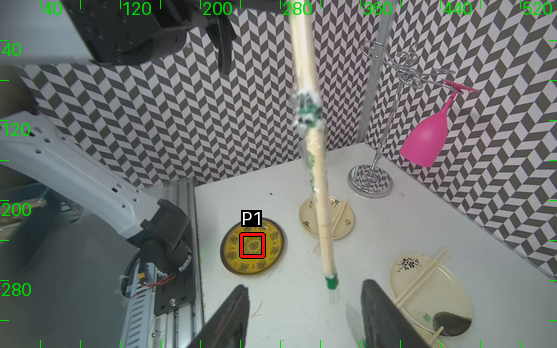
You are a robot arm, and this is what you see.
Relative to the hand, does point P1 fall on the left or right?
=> left
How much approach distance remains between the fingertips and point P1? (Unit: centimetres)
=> 30.7
